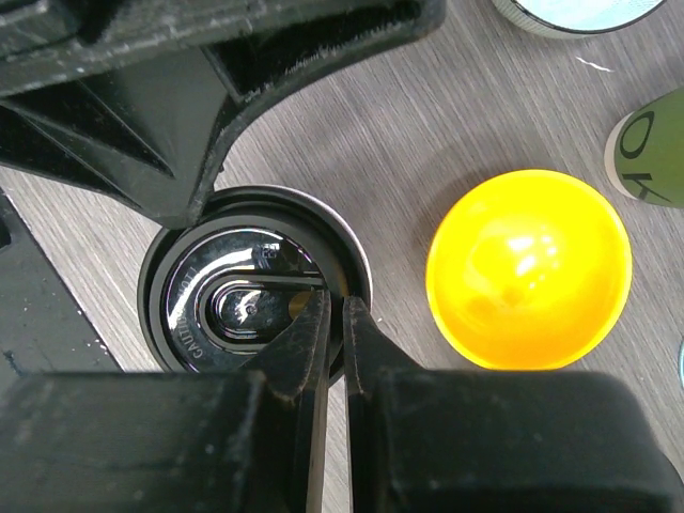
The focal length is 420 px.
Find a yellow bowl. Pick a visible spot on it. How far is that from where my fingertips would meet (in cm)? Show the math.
Where the fingertips would meet: pixel (335, 306), depth ≈ 14.9 cm
Yellow bowl: pixel (528, 277), depth ≈ 25.9 cm
Forward = object depth − fingertip depth = 25.9 − 14.9 = 11.0 cm
Right of the fingertips ≈ 11.8 cm
Down from the fingertips ≈ -0.5 cm
Total distance = √(forward² + right² + down²) = √(11.0² + 11.8² + (-0.5)²) = 16.1 cm
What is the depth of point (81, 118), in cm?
8.6
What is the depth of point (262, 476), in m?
0.047
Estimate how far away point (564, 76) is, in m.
0.265
